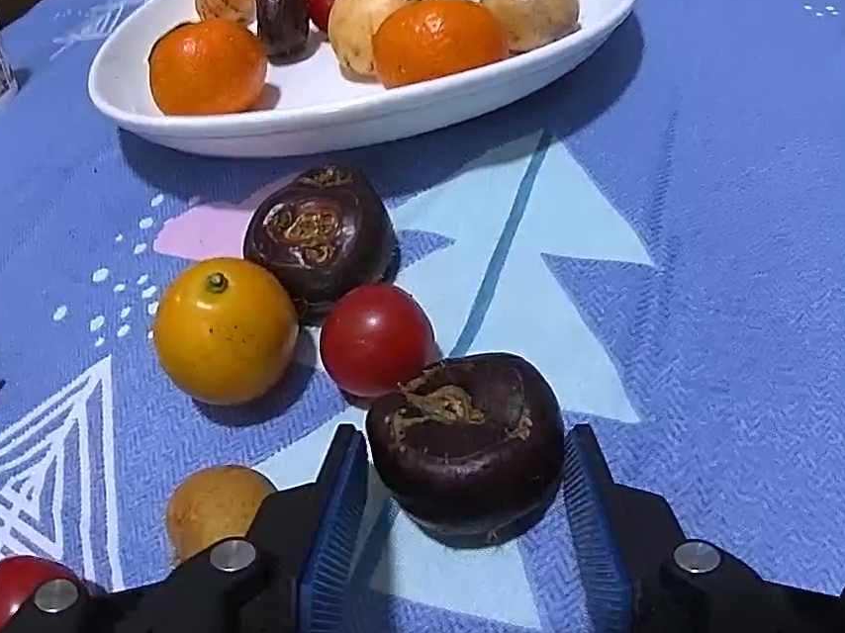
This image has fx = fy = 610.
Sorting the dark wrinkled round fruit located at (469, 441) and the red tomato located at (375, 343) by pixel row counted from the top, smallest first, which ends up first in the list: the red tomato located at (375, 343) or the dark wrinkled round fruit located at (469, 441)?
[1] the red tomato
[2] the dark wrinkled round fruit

[1]

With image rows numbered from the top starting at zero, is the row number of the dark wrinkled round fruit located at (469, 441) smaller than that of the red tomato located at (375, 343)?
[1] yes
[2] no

[2]

